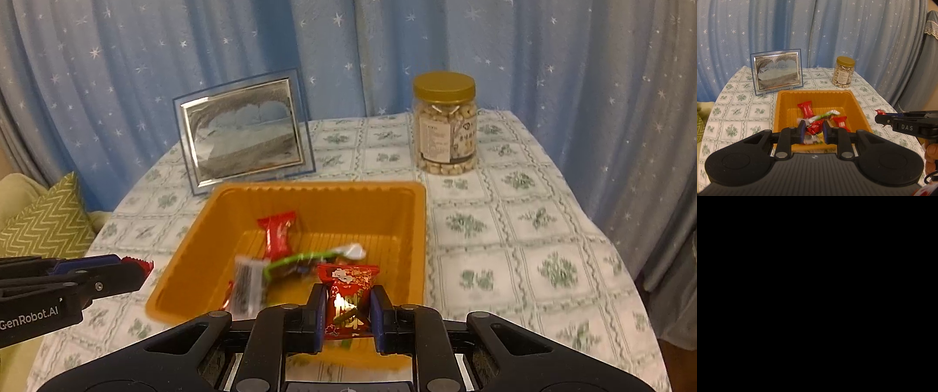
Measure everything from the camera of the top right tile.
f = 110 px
checking depth order, the spot at pixel (x=767, y=94) or the orange tray seen at (x=859, y=108) nearer the camera? Answer in JSON.

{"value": "orange tray seen at (x=859, y=108)"}

Is the spot at pixel (x=861, y=120) in front of the spot at pixel (x=790, y=50), as seen from the camera? Answer in JSON.

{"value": true}

I'm trying to figure out if the spot at pixel (x=883, y=90) or the spot at pixel (x=847, y=50) is closer to the camera. Which? Answer in JSON.

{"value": "spot at pixel (x=847, y=50)"}

need distance the spot at pixel (x=777, y=30) to the orange tray seen at (x=859, y=108)
In millimetres, please. Answer in JSON.

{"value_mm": 626}

Which of these is closer to the viewer: the spot at pixel (x=777, y=30) or the spot at pixel (x=796, y=132)? Answer in JSON.

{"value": "spot at pixel (x=796, y=132)"}

